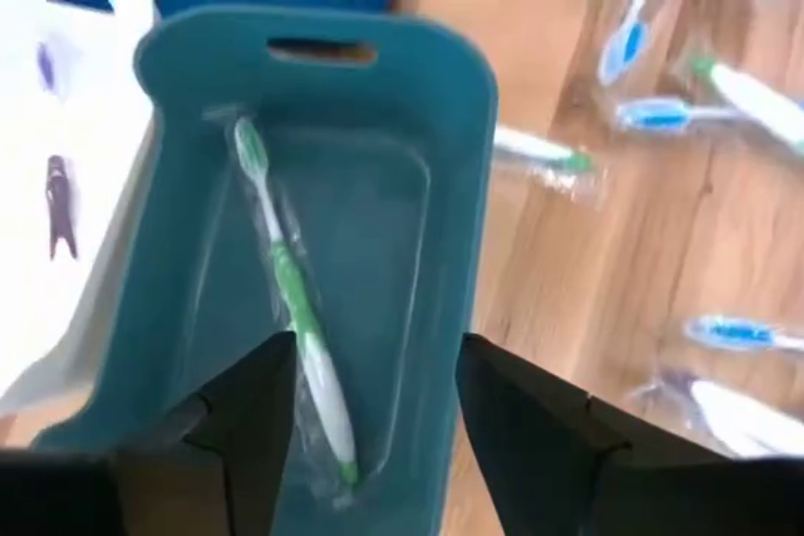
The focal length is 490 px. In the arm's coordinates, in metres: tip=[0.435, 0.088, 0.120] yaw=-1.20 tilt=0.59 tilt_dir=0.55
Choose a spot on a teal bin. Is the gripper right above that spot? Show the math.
Teal bin: at (377, 118)
Where the gripper would land: (385, 364)
Error right in the image ≈ -0.001 m
Error up in the image ≈ 0.117 m
Image right, in the arm's axes = (cos(yaw), sin(yaw)) = (cos(-1.20), sin(-1.20)) = (0.362, -0.932)
Image up, in the arm's axes = (-sin(yaw), cos(yaw)) = (0.932, 0.362)
Move = error right · image right + error up · image up = -0.001 · (0.362, -0.932) + 0.117 · (0.932, 0.362) = (0.109, 0.043) m
Goal = tip + move = (0.435, 0.088) + (0.109, 0.043) = (0.544, 0.131) m
Distance to move = √(0.109² + 0.043²) = 0.117 m
Lined up (within 0.02 m)? 0.117 ≥ 0.02, so no
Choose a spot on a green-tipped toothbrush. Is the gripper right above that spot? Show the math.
Green-tipped toothbrush: at (250, 149)
Where the gripper would land: (385, 364)
Error right in the image ≈ -0.067 m
Error up in the image ≈ 0.107 m
Image right, in the arm's axes = (cos(yaw), sin(yaw)) = (cos(-1.20), sin(-1.20)) = (0.362, -0.932)
Image up, in the arm's axes = (-sin(yaw), cos(yaw)) = (0.932, 0.362)
Move = error right · image right + error up · image up = -0.067 · (0.362, -0.932) + 0.107 · (0.932, 0.362) = (0.075, 0.101) m
Goal = tip + move = (0.435, 0.088) + (0.075, 0.101) = (0.510, 0.189) m
Distance to move = √(0.075² + 0.101²) = 0.126 m
Lined up (within 0.02 m)? 0.126 ≥ 0.02, so no
